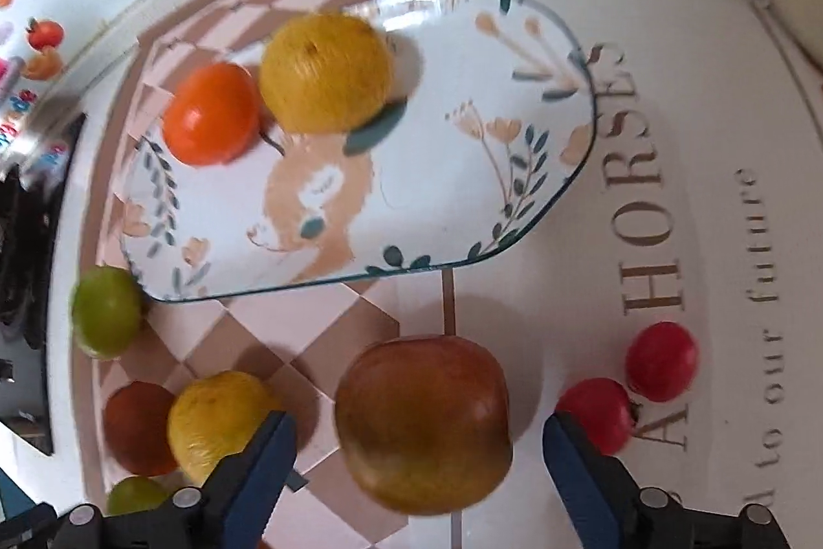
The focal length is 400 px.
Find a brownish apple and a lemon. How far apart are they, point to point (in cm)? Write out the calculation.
Brownish apple: pixel (422, 404), depth ≈ 11.0 cm
Lemon: pixel (325, 71), depth ≈ 13.3 cm
Offset in the image plane ≈ 12.5 cm
Depth offset = 13.3 − 11.0 = 2.3 cm
Straight-line distance = √(offset in the image plane² + depth offset²) = √(12.5² + 2.3²) = 12.7 cm
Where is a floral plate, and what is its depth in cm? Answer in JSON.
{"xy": [484, 132], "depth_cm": 16.4}
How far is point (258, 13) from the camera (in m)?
0.23
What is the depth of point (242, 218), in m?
0.20
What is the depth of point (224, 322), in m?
0.20
